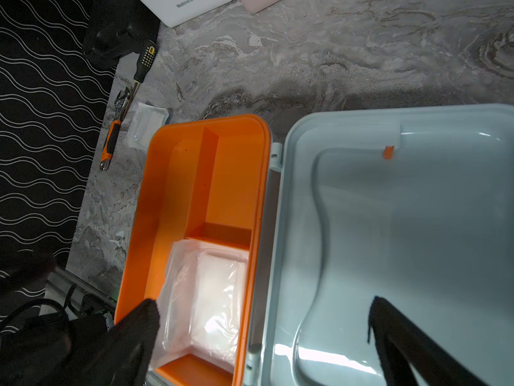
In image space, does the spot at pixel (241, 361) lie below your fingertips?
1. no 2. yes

2. yes

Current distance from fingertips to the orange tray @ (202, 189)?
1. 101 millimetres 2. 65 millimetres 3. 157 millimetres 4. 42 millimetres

3. 157 millimetres

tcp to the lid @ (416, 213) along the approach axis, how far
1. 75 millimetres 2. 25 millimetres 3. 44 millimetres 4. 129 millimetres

1. 75 millimetres

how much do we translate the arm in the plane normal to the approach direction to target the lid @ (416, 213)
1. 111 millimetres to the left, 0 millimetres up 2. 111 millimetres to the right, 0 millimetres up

2. 111 millimetres to the right, 0 millimetres up

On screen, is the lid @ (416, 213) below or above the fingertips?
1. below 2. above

2. above

